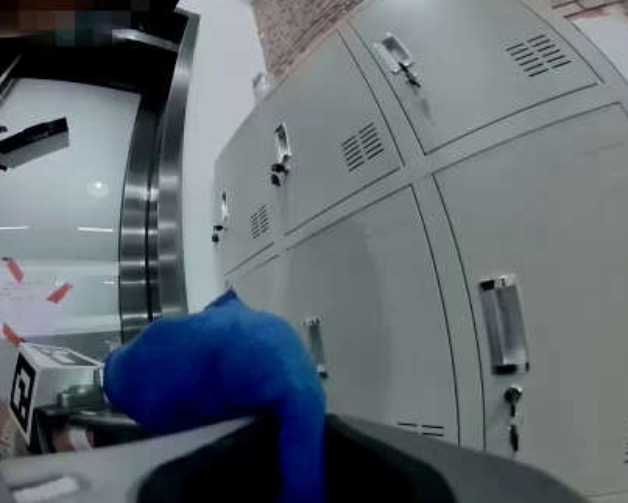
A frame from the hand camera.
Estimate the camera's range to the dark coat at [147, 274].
Not in the image

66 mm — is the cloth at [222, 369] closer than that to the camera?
No

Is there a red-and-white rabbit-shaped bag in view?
No

